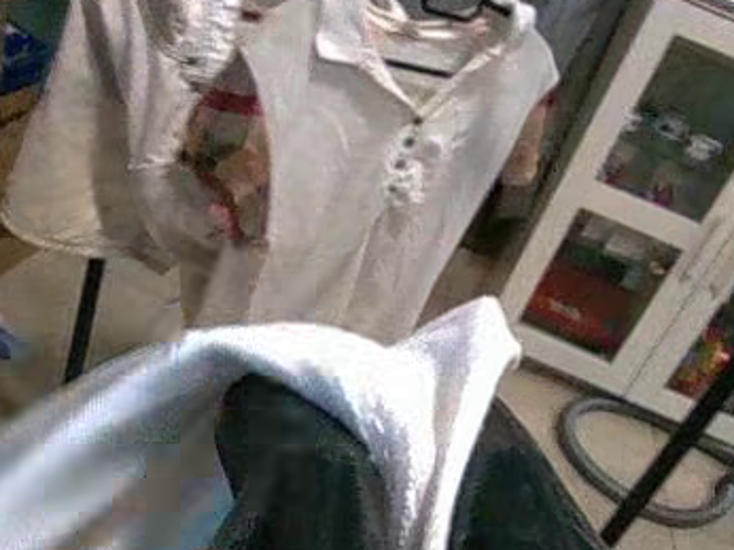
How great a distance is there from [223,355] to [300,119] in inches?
27.75

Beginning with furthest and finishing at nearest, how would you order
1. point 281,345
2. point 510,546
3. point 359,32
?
point 359,32 → point 281,345 → point 510,546

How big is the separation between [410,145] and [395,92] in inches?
2.77

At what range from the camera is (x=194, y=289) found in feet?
3.10

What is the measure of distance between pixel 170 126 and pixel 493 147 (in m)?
0.33

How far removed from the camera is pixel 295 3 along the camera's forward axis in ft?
2.45

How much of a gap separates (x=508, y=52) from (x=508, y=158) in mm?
119

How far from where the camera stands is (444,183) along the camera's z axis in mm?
896

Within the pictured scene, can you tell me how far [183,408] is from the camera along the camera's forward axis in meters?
0.10

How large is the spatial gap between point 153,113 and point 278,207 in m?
0.15

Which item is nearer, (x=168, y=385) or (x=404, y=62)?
(x=168, y=385)

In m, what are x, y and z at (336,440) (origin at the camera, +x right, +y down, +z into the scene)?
(-0.003, 0.015, 0.076)

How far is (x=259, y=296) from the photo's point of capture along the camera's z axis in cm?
86.4

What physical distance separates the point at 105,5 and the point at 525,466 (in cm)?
82.1

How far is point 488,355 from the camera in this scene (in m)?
0.09

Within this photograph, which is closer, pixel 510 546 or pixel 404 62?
pixel 510 546

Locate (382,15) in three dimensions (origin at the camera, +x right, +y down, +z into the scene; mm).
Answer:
(13, -237, 798)

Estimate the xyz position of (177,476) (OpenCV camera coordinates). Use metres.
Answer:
(-0.024, 0.026, 0.106)

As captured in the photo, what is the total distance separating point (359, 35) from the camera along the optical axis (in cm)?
77.2

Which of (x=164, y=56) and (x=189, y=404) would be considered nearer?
(x=189, y=404)

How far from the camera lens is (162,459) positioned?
0.347 feet

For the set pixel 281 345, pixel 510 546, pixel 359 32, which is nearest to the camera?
pixel 510 546

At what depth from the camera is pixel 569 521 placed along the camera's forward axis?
7.2cm
